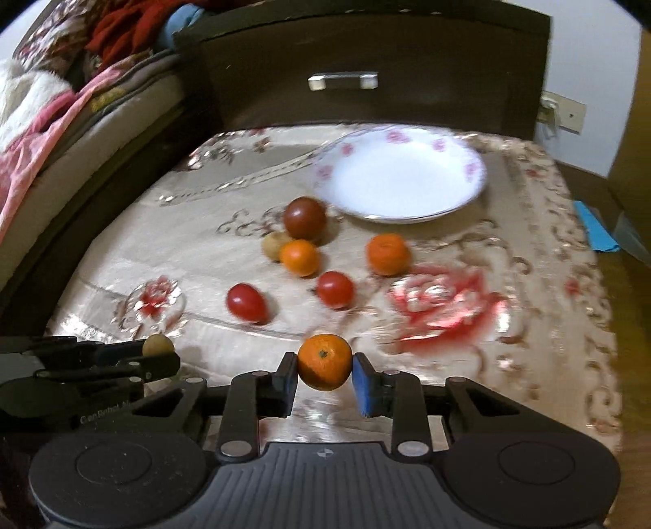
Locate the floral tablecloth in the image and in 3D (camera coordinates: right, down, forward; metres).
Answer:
(468, 252), at (0.122, -0.029, 0.239)

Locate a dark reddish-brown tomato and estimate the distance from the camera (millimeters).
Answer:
(305, 218), 254 millimeters

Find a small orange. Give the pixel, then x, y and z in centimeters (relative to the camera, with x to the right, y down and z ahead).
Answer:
(324,361), at (-0.1, 3.3, 13.0)

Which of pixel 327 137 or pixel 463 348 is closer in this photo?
pixel 463 348

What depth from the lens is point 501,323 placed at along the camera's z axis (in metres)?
0.20

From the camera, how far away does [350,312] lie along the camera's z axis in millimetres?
227

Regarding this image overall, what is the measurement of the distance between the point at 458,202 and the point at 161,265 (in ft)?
1.01

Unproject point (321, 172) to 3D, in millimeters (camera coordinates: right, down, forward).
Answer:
(-6, -121, 303)

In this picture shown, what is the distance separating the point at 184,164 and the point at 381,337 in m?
0.41

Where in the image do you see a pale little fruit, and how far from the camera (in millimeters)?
[274,245], 257 millimeters

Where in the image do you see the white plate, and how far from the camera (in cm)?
[401, 183], 30.0 cm

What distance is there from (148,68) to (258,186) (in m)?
0.30

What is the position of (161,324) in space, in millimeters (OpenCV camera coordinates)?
(-151, 34, 244)

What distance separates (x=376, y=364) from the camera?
19.8 cm

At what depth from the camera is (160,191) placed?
373mm

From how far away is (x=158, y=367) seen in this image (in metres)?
0.14

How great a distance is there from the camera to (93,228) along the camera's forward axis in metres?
0.30

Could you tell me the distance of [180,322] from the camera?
0.24 metres

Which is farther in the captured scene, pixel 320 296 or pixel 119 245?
pixel 119 245

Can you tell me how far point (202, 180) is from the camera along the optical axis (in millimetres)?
381

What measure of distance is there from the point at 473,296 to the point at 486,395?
15.7 centimetres

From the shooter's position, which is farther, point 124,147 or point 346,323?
point 124,147
